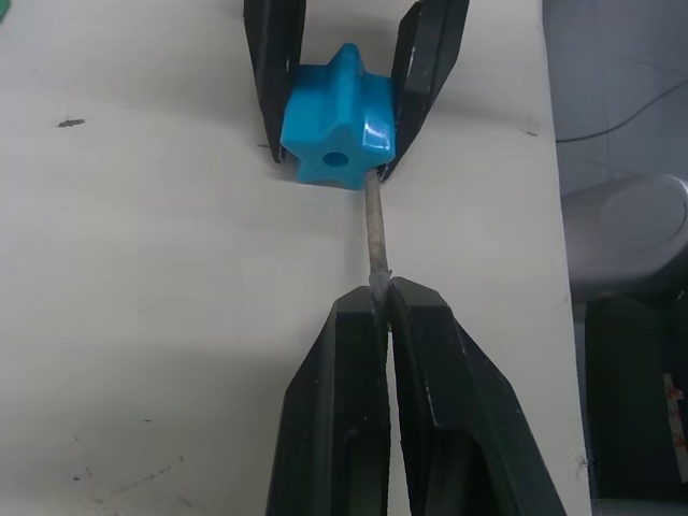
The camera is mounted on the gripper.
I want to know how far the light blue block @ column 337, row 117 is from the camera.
It's roughly 11.2 cm from the lens.

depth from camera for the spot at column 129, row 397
Approximately 10.4 cm.

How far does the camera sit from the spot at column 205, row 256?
Depth: 12.2 cm.

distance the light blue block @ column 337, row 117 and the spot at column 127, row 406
Close to 9.1 cm.

